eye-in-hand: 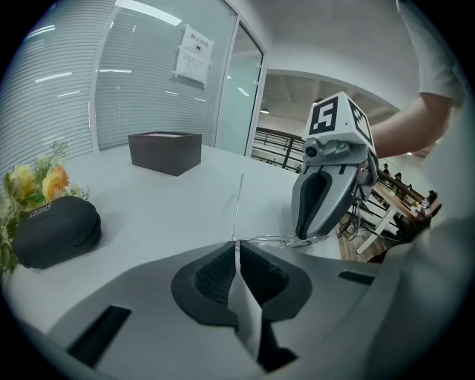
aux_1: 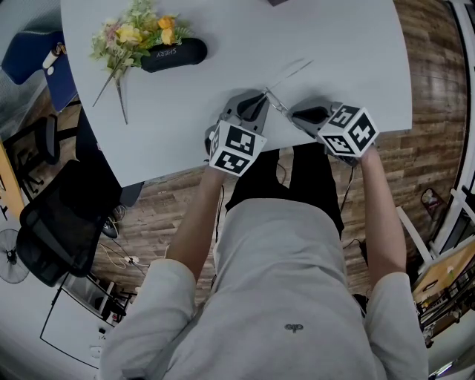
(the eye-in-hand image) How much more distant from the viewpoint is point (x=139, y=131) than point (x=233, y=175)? Compared with point (x=233, y=175), point (x=139, y=131) is farther from the lens by 23.0 cm.
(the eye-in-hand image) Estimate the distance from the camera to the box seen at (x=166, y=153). The camera depth at the box seen at (x=166, y=153) is 24.4 cm.
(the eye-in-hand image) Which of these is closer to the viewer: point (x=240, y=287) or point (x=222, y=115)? When point (x=240, y=287) and point (x=222, y=115) are compared by distance to the camera, the closer is point (x=240, y=287).
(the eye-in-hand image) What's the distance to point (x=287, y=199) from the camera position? The estimated depth of point (x=287, y=199) from the camera is 26.0 cm.
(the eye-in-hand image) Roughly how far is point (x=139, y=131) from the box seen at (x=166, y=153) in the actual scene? Straight-line distance, point (x=139, y=131) to the box seen at (x=166, y=153): 64.1 cm.
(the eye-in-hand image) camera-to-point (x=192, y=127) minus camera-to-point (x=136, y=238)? Point (x=192, y=127) is farther from the camera than point (x=136, y=238) by 81.9 cm.
